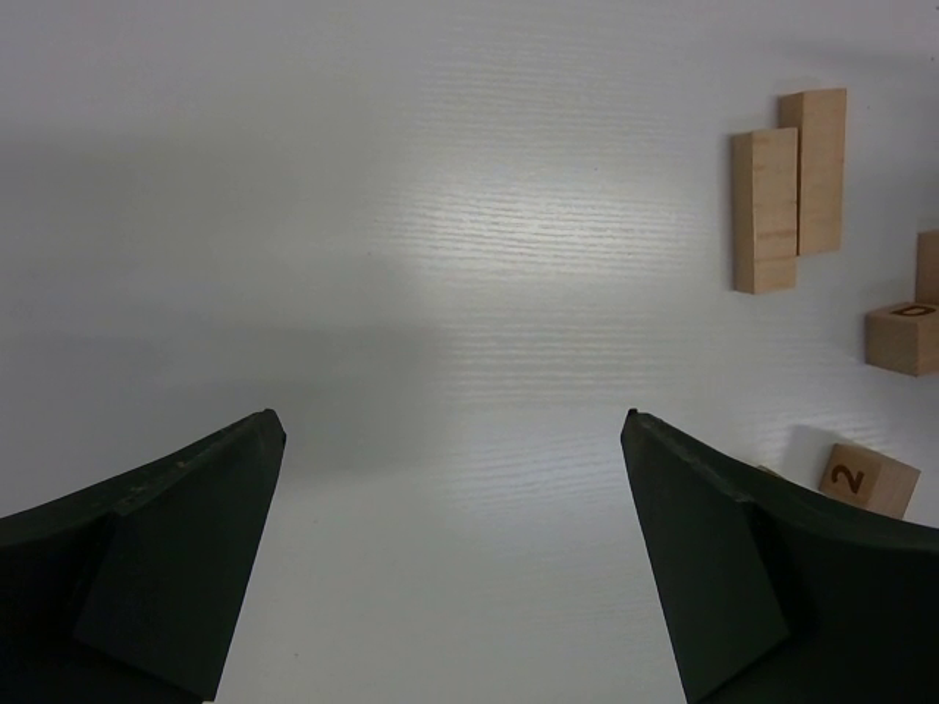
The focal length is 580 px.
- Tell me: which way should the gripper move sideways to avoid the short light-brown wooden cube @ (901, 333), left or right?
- Left.
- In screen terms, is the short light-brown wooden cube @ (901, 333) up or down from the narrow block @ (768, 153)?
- Down.
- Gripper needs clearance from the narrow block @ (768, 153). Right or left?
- Left.
